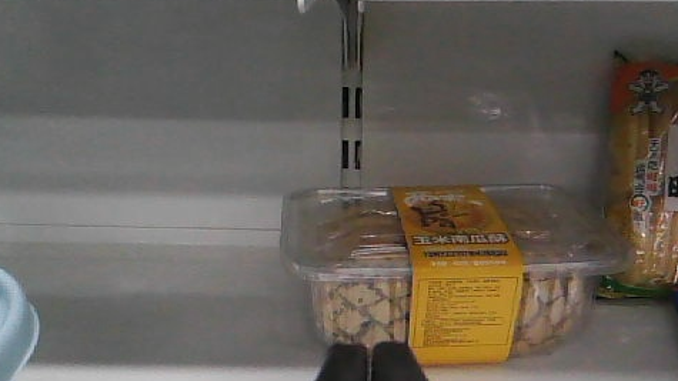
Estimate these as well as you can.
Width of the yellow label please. Something like 7.2 cm.
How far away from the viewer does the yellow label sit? About 46.3 cm.
